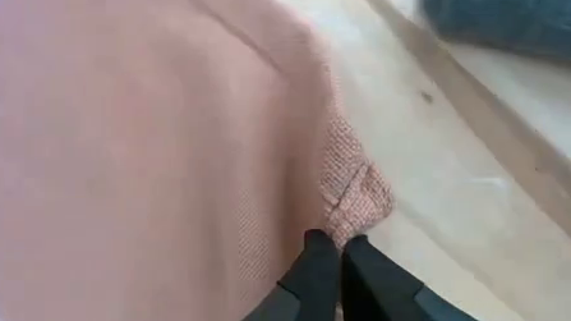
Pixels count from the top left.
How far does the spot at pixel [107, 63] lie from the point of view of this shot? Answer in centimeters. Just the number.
14.5

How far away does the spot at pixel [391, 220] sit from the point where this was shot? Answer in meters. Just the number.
0.134

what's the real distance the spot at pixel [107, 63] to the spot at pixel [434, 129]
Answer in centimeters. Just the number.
11.2

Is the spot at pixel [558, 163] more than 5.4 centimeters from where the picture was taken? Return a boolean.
true

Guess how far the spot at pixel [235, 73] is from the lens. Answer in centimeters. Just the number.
14.2

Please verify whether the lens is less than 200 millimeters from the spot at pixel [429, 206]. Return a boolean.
true

